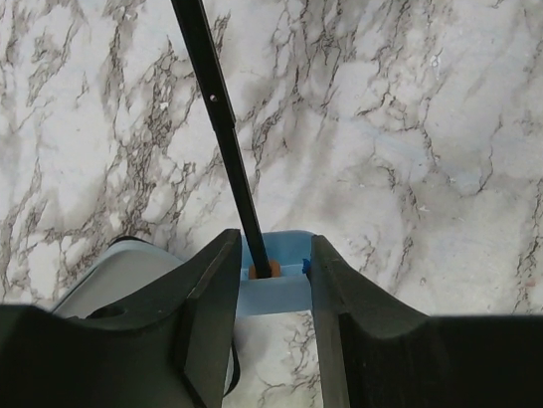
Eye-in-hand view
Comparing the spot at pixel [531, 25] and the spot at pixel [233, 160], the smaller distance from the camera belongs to the spot at pixel [233, 160].
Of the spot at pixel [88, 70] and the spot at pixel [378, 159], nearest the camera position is the spot at pixel [378, 159].
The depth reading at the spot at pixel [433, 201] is 26.7 cm.
